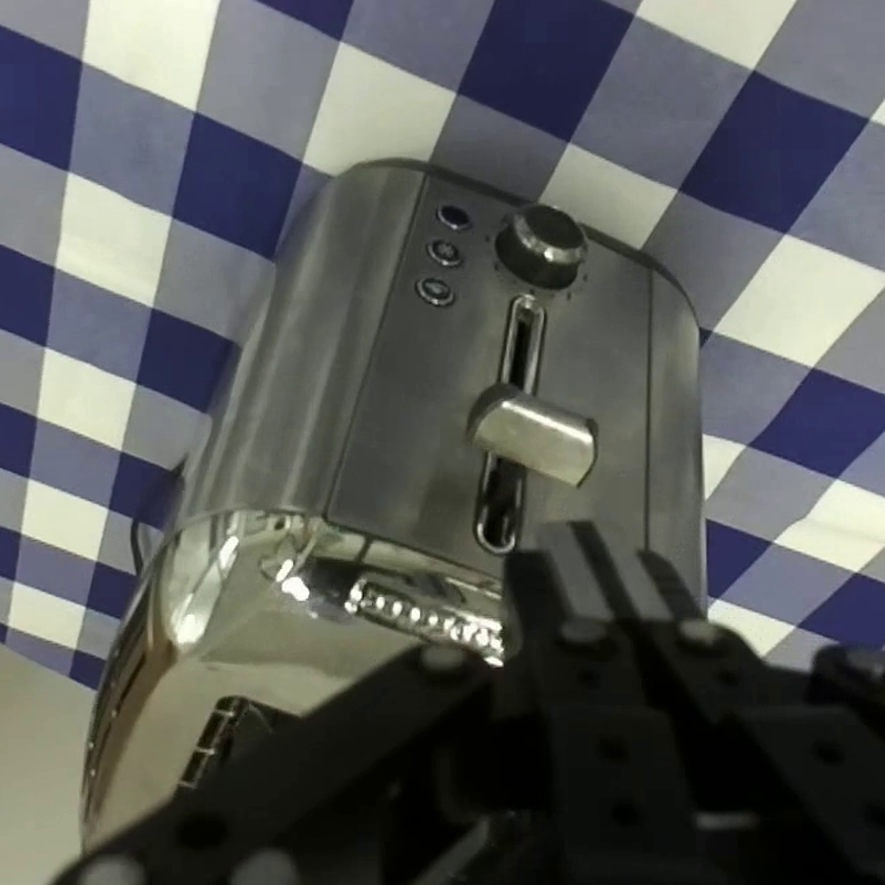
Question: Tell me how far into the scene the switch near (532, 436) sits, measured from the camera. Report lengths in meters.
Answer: 0.240 m.

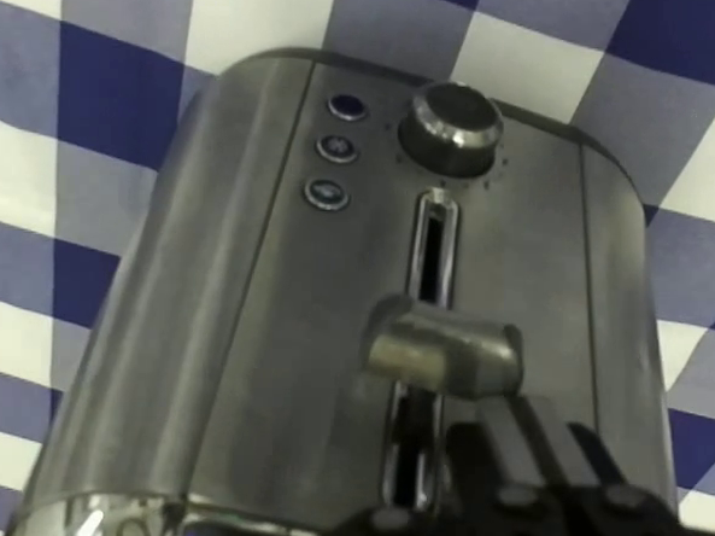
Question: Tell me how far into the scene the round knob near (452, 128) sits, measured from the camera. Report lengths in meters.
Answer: 0.220 m.

